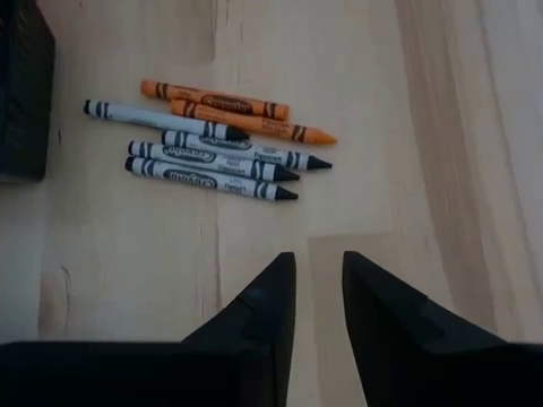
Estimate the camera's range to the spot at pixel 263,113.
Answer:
The depth of the spot at pixel 263,113 is 20.1 centimetres.
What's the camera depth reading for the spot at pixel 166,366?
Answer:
The spot at pixel 166,366 appears at a camera distance of 3.5 centimetres.
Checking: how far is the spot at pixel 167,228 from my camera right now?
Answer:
In this image, the depth of the spot at pixel 167,228 is roughly 19.5 centimetres.
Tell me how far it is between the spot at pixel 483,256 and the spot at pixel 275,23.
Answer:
A string stretched from the spot at pixel 483,256 to the spot at pixel 275,23 would measure 17.7 centimetres.
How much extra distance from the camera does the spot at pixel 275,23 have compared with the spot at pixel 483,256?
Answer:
Depth-wise, the spot at pixel 275,23 exceeds the spot at pixel 483,256 by 3.1 centimetres.
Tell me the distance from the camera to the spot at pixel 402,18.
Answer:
The distance from the camera to the spot at pixel 402,18 is 22.0 centimetres.
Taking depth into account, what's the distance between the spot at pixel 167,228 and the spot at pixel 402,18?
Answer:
A straight line from the spot at pixel 167,228 to the spot at pixel 402,18 would be 18.5 centimetres long.
